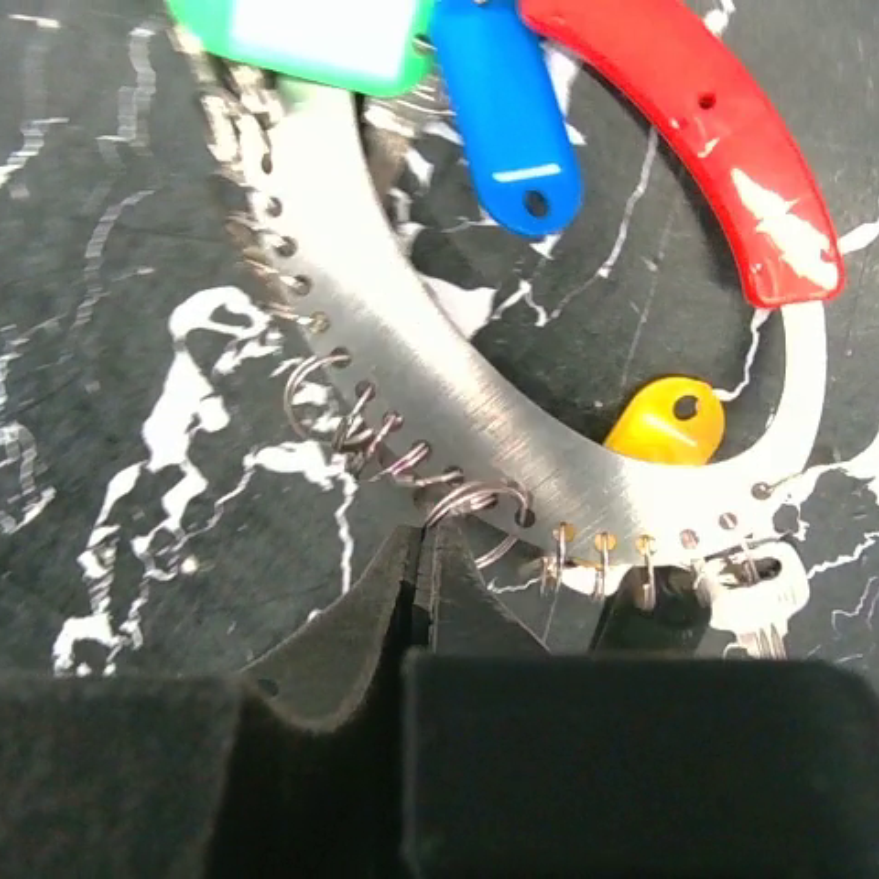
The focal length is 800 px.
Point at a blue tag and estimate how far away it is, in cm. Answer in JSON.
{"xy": [519, 154], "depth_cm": 14.5}
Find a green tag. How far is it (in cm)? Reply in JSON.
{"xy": [341, 44], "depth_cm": 14.4}
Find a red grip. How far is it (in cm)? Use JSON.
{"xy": [643, 41], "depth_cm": 13.9}
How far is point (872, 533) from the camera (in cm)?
17.7
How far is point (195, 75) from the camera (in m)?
0.162
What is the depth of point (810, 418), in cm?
16.8
